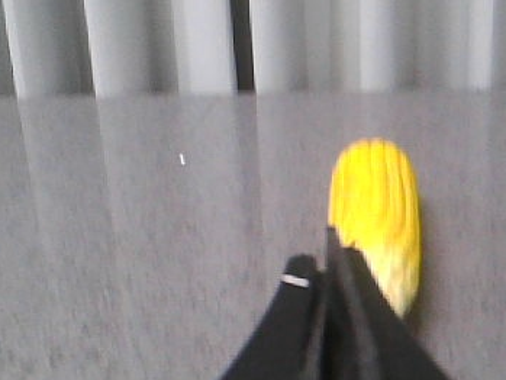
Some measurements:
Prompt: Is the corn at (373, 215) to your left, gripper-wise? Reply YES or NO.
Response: NO

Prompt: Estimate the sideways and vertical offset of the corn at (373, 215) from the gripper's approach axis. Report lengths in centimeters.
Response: 2.4 to the right, then 10.2 down

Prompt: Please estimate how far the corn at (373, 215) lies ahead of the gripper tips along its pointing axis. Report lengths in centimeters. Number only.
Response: 21.6

